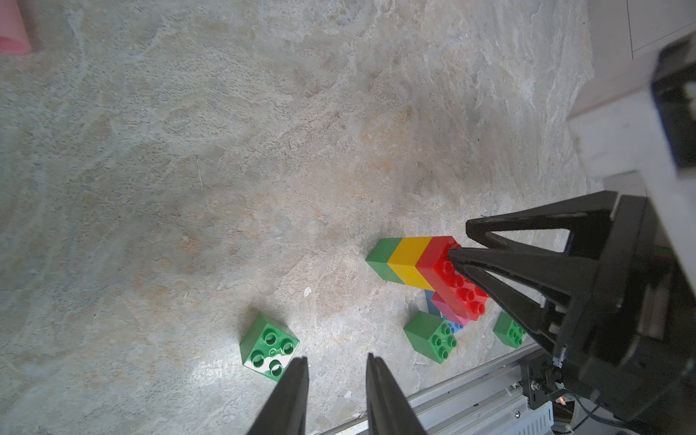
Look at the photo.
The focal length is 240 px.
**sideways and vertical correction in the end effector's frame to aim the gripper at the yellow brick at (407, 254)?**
Move the gripper 62 millimeters right and 30 millimeters down.

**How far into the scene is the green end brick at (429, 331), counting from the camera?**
Maybe 251 millimeters.

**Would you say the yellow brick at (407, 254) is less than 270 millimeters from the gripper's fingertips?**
yep

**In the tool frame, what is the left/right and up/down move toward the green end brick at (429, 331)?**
Go 95 millimeters right and 115 millimeters down.

